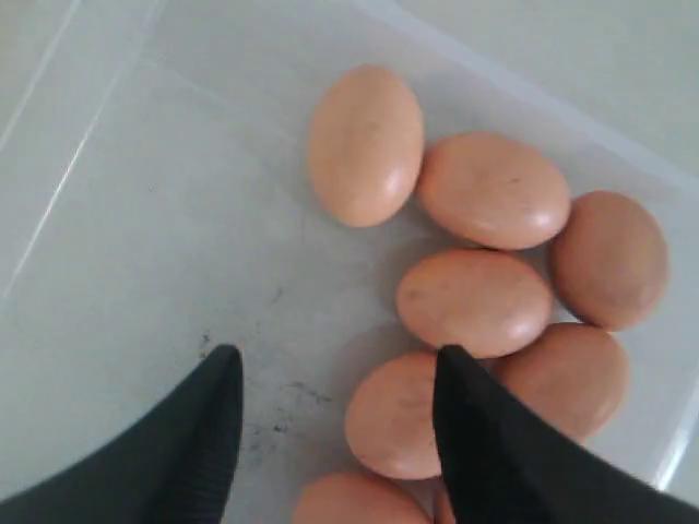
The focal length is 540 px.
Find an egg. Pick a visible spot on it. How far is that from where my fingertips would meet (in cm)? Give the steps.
Where the fingertips would meet: at (345, 382), depth ≈ 12.0 cm
Egg: at (398, 420), depth ≈ 19.0 cm
Ahead = object depth - fingertip depth = 19.0 - 12.0 = 7.0 cm
Right of the fingertips ≈ 1.8 cm
Down from the fingertips ≈ 3.2 cm
Total distance = √(ahead² + right² + down²) = √(7.0² + 1.8² + 3.2²) = 7.9 cm
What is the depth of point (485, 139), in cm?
20.1
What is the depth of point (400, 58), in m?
0.231
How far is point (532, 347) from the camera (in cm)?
20.6
